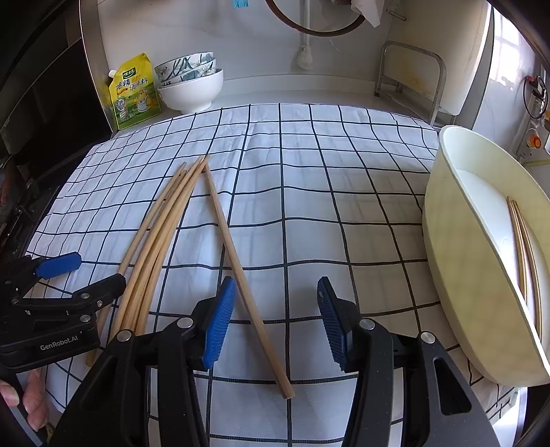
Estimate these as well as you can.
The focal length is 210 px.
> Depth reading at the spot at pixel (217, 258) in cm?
15.2
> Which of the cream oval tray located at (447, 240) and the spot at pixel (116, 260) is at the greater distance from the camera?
spot at pixel (116, 260)
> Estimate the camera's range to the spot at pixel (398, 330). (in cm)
11.2
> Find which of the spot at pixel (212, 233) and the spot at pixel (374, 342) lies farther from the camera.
spot at pixel (212, 233)
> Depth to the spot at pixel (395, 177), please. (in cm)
20.4
